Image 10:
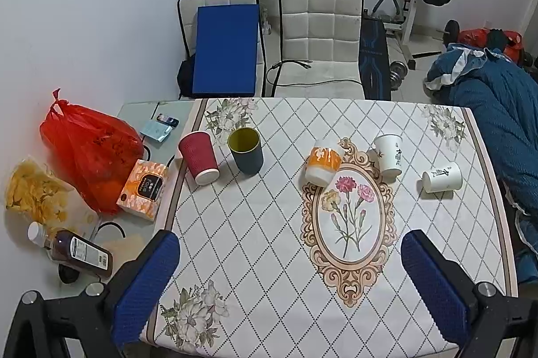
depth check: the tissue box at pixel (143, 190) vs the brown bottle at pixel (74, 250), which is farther tissue box
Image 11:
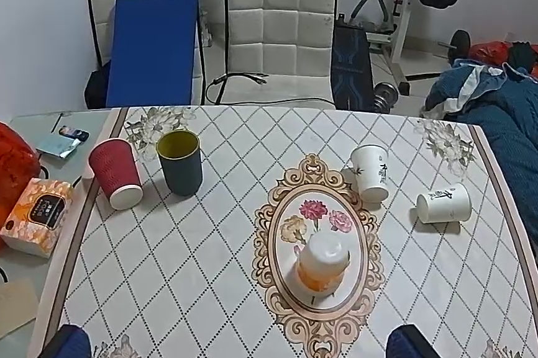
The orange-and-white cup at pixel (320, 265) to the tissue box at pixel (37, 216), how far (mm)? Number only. 473
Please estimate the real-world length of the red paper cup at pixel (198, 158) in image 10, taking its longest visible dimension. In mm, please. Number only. 131
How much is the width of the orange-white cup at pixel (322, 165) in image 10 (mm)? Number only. 71
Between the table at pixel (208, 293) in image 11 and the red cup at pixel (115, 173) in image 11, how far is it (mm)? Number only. 264
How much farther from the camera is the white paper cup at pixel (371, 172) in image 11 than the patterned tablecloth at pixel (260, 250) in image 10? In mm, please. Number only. 93
